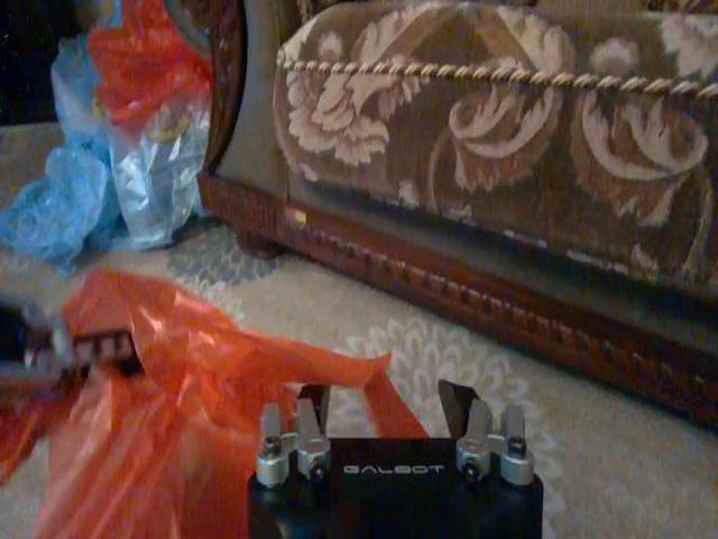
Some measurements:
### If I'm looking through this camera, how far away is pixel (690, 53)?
Approx. 401 millimetres.

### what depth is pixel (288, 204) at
Approx. 805 millimetres.

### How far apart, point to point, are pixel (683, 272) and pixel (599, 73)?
Approx. 202 millimetres.

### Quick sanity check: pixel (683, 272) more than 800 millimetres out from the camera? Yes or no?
No.

